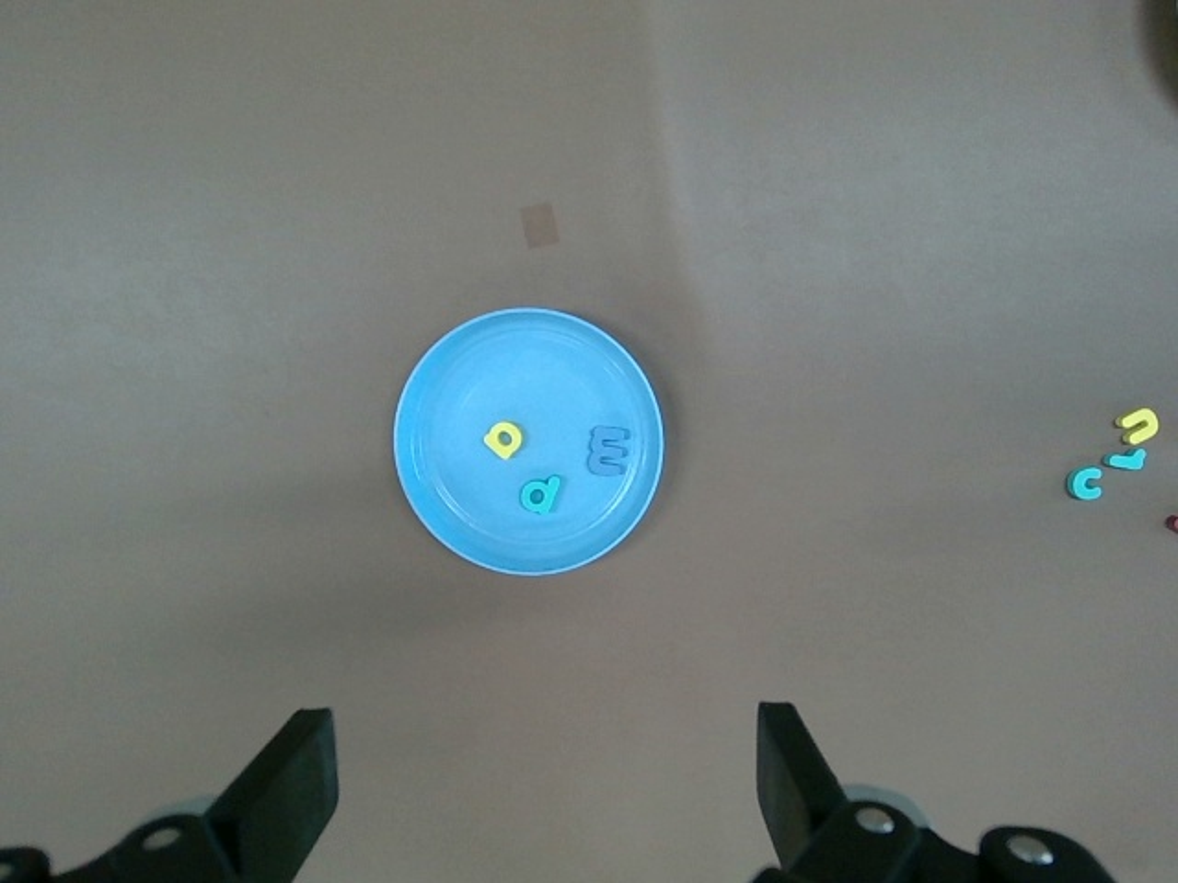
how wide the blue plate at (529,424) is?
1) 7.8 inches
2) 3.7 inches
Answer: 1)
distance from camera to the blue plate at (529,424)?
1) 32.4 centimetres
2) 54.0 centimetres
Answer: 2)
